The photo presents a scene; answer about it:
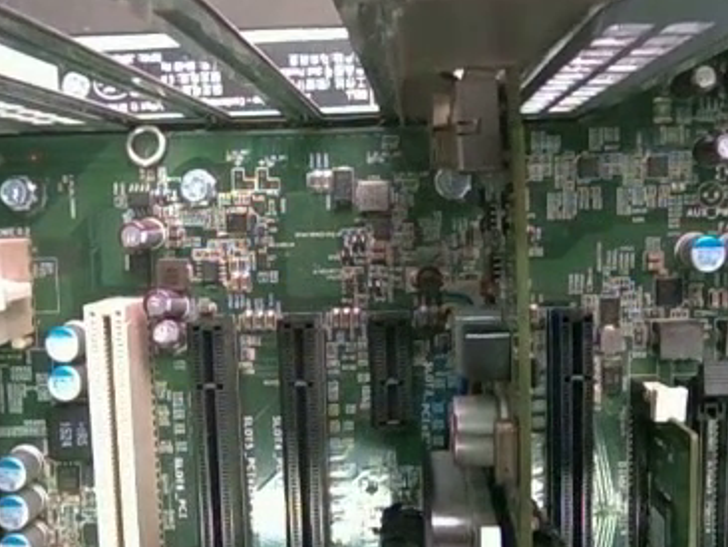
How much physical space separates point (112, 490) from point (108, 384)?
2.4 cm

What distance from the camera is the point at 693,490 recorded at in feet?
0.49

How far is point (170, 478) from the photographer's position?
0.609 feet

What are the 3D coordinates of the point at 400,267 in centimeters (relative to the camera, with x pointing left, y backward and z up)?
(-0.9, -18.0, 0.1)

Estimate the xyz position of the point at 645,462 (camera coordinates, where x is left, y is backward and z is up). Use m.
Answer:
(-0.064, -0.175, -0.043)

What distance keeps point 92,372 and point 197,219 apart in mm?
41

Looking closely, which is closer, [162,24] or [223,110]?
[162,24]

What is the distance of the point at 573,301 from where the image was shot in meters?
0.18

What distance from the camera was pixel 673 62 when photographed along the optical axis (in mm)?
107

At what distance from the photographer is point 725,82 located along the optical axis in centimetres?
16.6

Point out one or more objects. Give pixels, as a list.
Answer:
- gpu [498, 390]

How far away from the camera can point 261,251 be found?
0.596 feet

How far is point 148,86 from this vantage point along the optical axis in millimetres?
134

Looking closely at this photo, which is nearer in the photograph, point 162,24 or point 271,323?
point 162,24

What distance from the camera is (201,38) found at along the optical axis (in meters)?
0.10

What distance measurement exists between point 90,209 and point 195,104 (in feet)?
0.15
